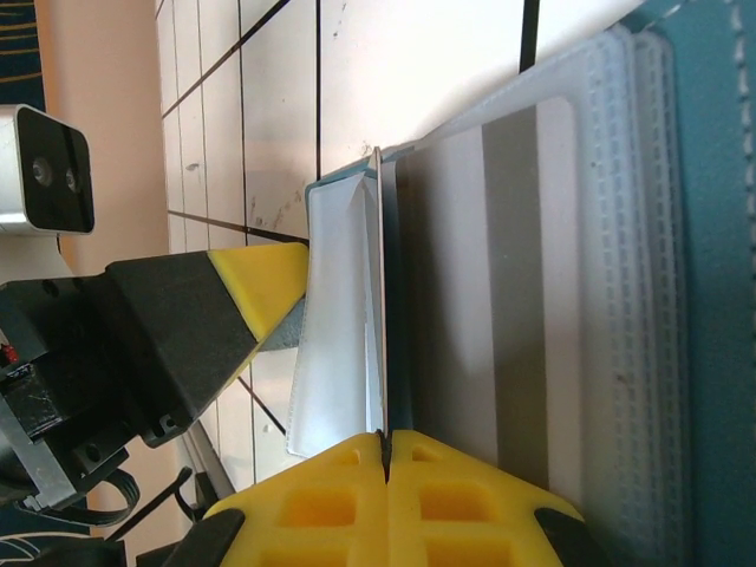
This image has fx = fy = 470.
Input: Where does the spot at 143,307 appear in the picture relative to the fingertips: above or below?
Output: Above.
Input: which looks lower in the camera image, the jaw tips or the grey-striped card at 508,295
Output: The jaw tips.
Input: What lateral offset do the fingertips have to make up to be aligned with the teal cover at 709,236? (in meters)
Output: Right by 0.04 m.
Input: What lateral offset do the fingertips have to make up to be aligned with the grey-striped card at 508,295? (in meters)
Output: Right by 0.02 m.
